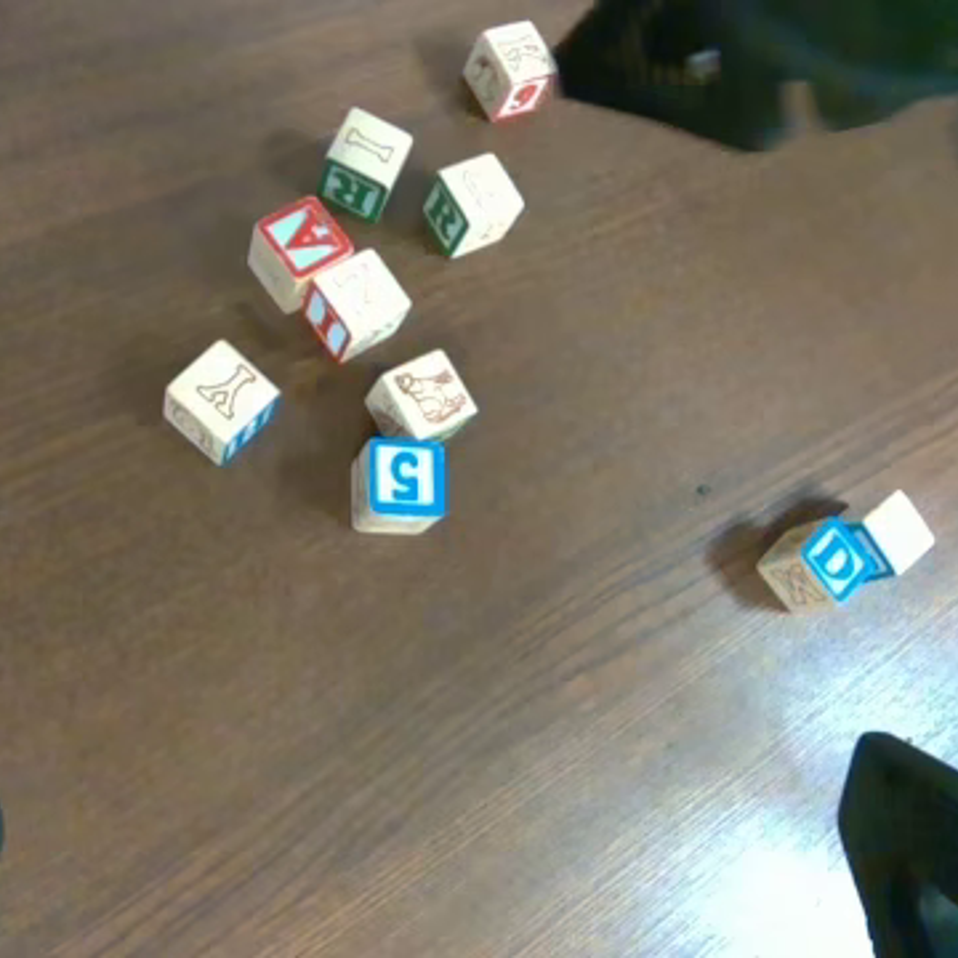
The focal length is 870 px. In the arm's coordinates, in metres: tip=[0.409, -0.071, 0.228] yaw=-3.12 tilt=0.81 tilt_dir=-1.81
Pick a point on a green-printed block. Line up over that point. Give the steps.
Green-printed block: at (349, 187)
Going straight down, the gripper lands at: (248, 769)
Error right in the image ≈ 0.024 m
Error up in the image ≈ 0.239 m
Image right, in the arm's axes = (cos(yaw), sin(yaw)) = (cos(-3.12), sin(-3.12)) = (-1.000, -0.022)
Image up, in the arm's axes = (-sin(yaw), cos(yaw)) = (0.022, -1.000)
Move = error right · image right + error up · image up = 0.024 · (-1.000, -0.022) + 0.239 · (0.022, -1.000) = (-0.019, -0.240) m
Target = tip + move = (0.409, -0.071) + (-0.019, -0.240) = (0.390, -0.311) m
Length of the move = √((-0.019)² + (-0.240)²) = 0.241 m
Lined up before the move (within 0.02 m)? 0.241 ≥ 0.02, so no
